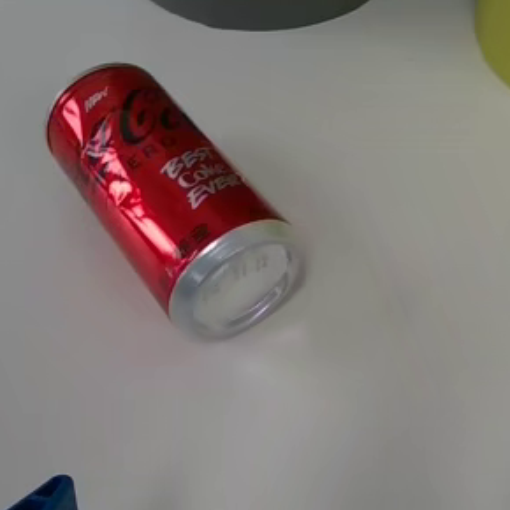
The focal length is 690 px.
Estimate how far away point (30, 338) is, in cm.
25.3
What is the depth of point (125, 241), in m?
0.235
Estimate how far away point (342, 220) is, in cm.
28.7
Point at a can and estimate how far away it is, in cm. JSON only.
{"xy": [173, 203], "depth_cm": 22.4}
